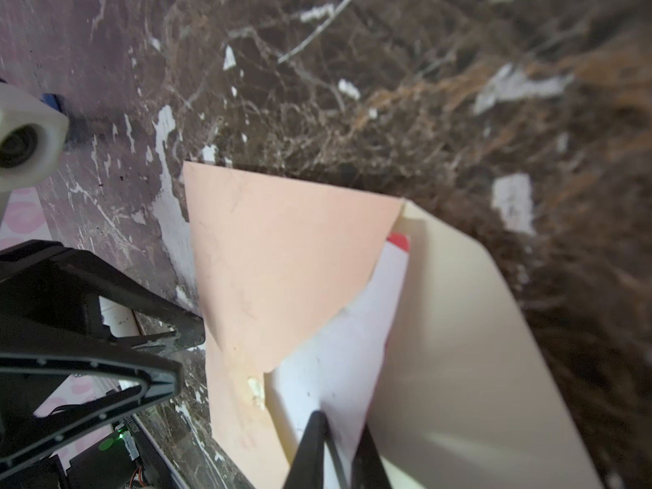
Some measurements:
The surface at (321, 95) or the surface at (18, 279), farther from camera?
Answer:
surface at (18, 279)
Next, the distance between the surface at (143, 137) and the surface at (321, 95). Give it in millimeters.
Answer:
125
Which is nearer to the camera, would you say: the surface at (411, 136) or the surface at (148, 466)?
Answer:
surface at (411, 136)
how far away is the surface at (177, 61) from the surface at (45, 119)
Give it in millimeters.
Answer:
53
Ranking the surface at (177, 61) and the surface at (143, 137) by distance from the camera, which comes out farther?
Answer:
surface at (143, 137)
